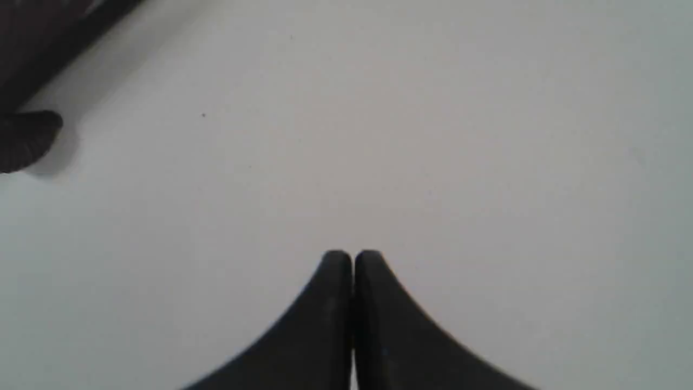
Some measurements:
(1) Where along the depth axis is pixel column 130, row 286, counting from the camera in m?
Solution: roughly 0.27 m
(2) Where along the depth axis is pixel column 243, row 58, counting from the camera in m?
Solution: roughly 0.27 m
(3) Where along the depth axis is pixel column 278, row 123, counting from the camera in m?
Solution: roughly 0.27 m
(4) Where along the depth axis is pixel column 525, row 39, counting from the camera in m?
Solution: roughly 0.28 m
